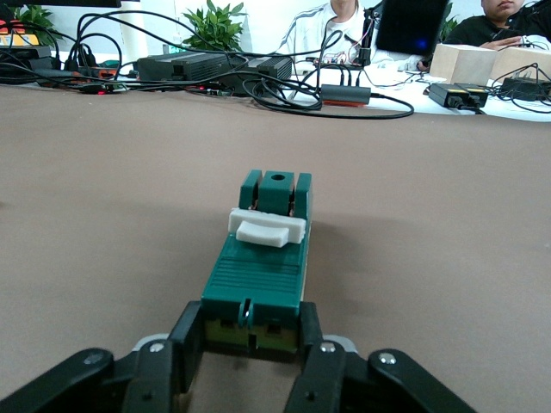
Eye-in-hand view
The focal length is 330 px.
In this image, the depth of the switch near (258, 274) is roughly 15.4 centimeters.
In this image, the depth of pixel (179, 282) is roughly 19.1 centimeters.
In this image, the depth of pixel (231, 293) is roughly 14.4 centimeters.
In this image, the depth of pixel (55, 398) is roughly 9.0 centimeters.
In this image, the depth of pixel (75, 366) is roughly 10.3 centimeters.
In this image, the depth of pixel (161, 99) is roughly 60.1 centimeters.
